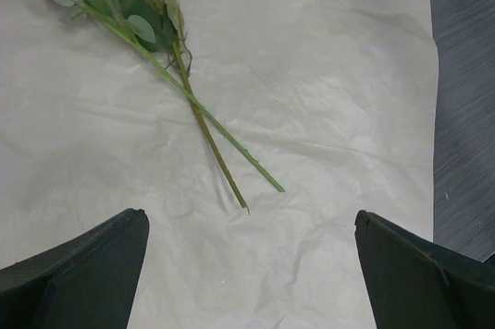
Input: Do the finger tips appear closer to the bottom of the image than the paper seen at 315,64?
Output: yep
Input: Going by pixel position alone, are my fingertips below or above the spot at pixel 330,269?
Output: above
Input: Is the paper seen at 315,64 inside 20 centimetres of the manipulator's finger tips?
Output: nope
